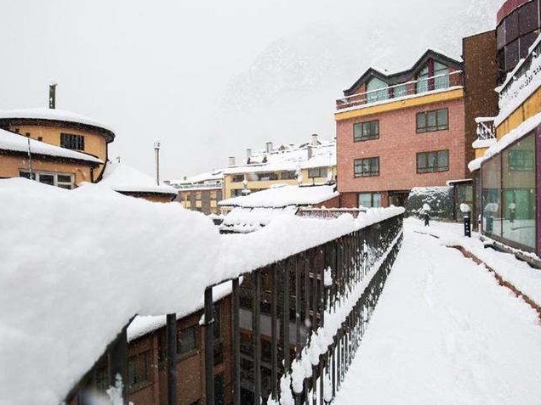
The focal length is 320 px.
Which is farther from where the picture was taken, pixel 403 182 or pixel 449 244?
pixel 403 182

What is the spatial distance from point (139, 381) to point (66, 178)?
53.4 feet

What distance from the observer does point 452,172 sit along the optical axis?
22898 millimetres

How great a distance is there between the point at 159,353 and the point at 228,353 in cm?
297

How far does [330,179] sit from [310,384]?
33.7 m

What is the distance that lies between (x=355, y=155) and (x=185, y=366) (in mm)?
23401

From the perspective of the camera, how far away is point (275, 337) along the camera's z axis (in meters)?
1.91

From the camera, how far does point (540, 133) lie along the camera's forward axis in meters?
5.58

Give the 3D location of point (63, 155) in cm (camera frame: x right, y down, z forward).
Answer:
(-1140, -257, 1902)

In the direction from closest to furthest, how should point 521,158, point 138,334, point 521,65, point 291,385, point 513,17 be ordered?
point 291,385
point 138,334
point 521,158
point 521,65
point 513,17

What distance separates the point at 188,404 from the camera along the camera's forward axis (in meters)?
9.02

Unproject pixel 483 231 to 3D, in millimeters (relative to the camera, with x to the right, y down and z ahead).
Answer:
(6845, 928, 9640)

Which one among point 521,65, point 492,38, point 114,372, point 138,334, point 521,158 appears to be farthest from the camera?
point 492,38

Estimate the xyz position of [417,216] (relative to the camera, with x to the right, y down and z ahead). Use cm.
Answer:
(1083, 107, 2255)

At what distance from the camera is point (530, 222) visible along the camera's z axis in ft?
19.8

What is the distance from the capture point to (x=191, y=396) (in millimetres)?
9706

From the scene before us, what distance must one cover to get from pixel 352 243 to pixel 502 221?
266 inches

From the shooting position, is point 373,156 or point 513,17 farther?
point 373,156

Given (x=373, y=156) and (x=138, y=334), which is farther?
(x=373, y=156)

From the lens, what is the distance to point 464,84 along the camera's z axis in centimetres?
2272

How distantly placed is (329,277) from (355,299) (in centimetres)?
95

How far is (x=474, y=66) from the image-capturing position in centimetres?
2260

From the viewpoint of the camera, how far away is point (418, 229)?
16086mm
